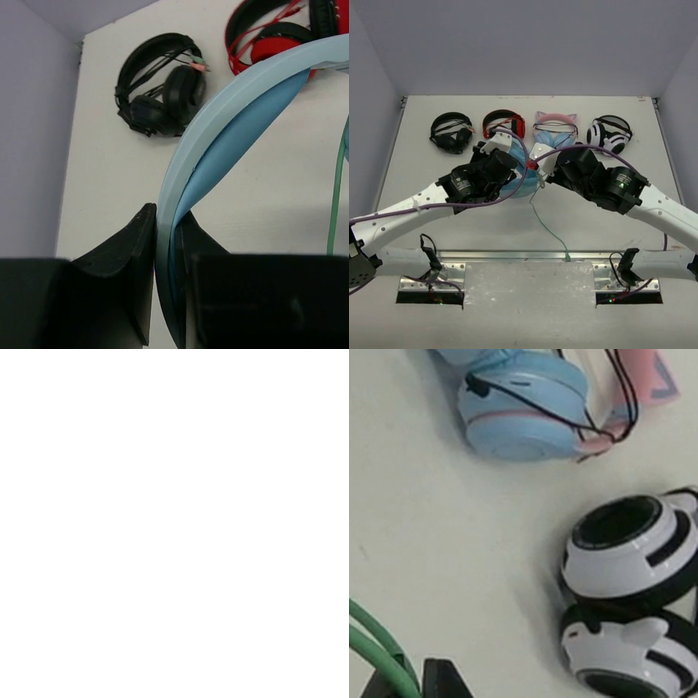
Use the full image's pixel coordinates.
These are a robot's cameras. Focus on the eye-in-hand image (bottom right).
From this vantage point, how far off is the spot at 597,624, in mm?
The camera is 484 mm from the spot at 597,624.
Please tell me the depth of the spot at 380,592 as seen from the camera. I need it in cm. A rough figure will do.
Roughly 43 cm from the viewpoint.
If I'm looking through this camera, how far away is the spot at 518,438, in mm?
About 429 mm from the camera.
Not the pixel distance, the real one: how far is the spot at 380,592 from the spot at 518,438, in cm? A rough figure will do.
The distance is about 13 cm.
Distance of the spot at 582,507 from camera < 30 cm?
no
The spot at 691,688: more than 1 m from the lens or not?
no
